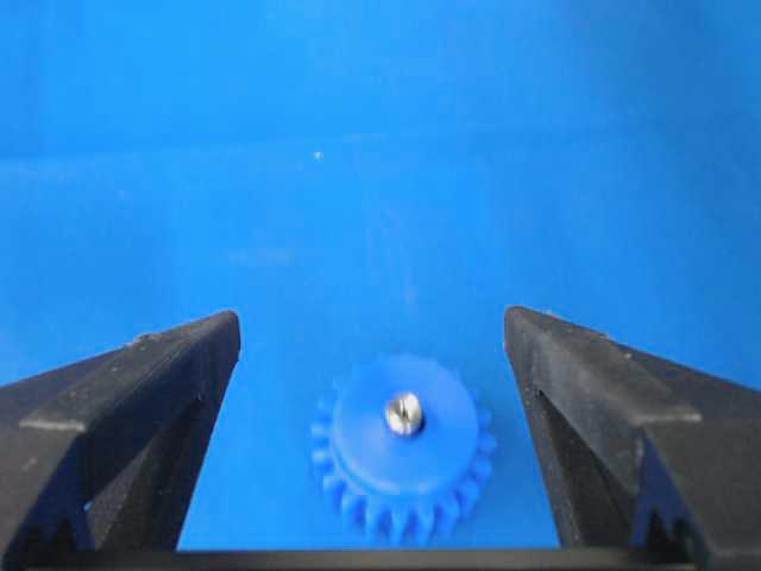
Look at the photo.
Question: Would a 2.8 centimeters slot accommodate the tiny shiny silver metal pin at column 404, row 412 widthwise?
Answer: Yes.

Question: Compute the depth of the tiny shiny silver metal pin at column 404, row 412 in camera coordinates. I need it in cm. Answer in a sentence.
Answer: In this image, the depth of the tiny shiny silver metal pin at column 404, row 412 is roughly 24.9 centimeters.

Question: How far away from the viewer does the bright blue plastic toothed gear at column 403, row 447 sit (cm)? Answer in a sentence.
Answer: In this image, the depth of the bright blue plastic toothed gear at column 403, row 447 is roughly 24.8 centimeters.

